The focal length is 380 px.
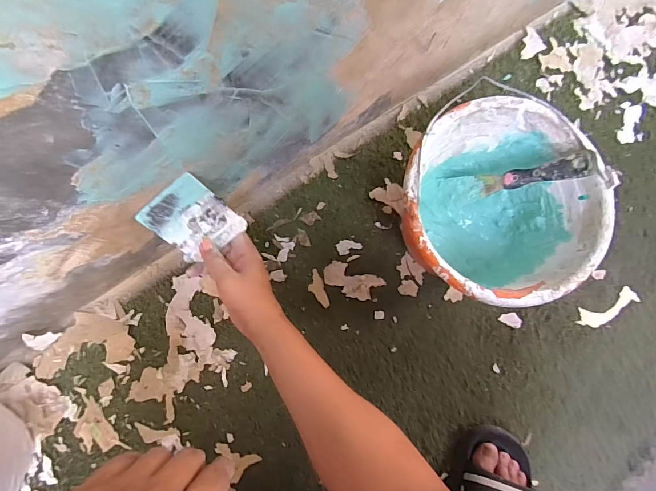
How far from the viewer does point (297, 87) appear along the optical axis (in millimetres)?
388

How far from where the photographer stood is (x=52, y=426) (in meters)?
0.500

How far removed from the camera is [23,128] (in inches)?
8.86

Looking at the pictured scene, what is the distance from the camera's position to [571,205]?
0.525 metres

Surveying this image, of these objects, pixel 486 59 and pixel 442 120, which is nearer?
pixel 442 120

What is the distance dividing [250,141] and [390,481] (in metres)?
0.360

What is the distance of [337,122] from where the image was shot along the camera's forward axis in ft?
1.761

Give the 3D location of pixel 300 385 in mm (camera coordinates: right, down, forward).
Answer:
(-30, 147, 393)

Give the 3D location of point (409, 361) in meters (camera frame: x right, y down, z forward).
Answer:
(0.120, 0.175, 0.577)

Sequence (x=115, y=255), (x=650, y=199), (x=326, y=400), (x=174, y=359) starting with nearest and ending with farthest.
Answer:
(x=326, y=400), (x=115, y=255), (x=174, y=359), (x=650, y=199)

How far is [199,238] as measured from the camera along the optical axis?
1.470 feet

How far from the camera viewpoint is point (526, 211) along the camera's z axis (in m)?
0.583

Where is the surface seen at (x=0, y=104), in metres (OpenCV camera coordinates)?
(-0.179, -0.077, 0.201)

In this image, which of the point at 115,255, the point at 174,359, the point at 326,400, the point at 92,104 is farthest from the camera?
the point at 174,359

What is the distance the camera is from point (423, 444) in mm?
557

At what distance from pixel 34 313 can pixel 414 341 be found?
1.712ft

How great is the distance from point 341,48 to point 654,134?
0.621 metres

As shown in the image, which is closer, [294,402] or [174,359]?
[294,402]

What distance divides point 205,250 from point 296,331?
0.471 feet

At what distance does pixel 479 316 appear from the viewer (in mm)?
604

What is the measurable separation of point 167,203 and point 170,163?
58 mm

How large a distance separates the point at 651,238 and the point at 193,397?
75.0 cm

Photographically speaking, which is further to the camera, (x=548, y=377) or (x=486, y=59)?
(x=486, y=59)
